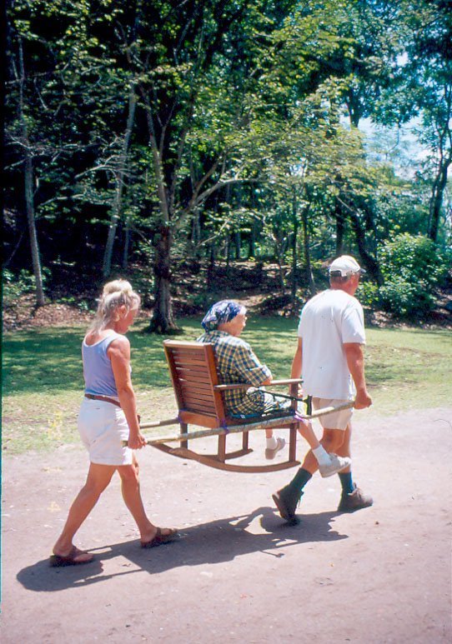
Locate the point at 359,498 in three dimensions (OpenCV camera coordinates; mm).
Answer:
(1015, 1349, 5109)

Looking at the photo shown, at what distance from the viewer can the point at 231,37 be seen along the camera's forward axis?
19.1m

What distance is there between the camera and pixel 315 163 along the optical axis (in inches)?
725

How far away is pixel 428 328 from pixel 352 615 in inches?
926

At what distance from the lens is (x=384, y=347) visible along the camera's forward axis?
17.3 metres

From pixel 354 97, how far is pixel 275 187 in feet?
47.2

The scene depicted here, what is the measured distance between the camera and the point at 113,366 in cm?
400

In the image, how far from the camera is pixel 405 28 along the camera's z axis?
1006 inches

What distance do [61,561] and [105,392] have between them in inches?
41.1

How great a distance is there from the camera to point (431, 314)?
1088 inches

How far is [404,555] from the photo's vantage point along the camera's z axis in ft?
13.7

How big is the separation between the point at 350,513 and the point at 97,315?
245cm

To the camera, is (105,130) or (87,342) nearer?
(87,342)

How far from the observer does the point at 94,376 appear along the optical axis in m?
4.12

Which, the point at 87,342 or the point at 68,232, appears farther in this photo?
the point at 68,232

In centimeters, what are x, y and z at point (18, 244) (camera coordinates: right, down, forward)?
(-734, -275, 2372)

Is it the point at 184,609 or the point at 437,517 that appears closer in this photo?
the point at 184,609

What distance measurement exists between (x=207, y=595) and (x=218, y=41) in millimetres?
17757

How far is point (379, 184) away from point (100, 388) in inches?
723

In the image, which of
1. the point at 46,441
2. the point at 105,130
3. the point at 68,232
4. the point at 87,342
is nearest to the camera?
the point at 87,342

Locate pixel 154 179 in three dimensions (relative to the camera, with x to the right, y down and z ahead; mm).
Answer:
(-2169, -4337, 20359)

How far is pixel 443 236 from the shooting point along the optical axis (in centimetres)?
6003

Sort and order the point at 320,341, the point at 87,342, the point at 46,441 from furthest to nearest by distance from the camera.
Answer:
the point at 46,441 → the point at 320,341 → the point at 87,342
